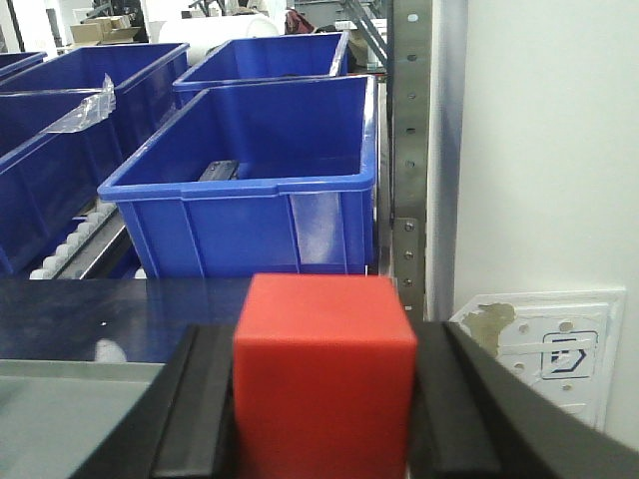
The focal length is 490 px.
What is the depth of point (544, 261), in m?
0.808
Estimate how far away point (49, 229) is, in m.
0.837
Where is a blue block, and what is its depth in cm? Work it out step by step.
Location: (296, 214)
Edge pixels: (106, 181), (375, 174)
Apparent span = √((375 − 106)² + (181 − 174)²) = 269 px
True span ≈ 34.4 cm
Depth = focal length × true span / apparent span = 490 × 34.4 / 269 = 62.7 cm
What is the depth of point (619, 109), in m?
0.707
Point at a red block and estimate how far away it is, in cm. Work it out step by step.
Location: (326, 343)
Edge pixels: (234, 376), (412, 376)
Apparent span = 412 − 234 = 178 px
True span ≈ 3.1 cm
Depth = focal length × true span / apparent span = 490 × 3.1 / 178 = 8.5 cm
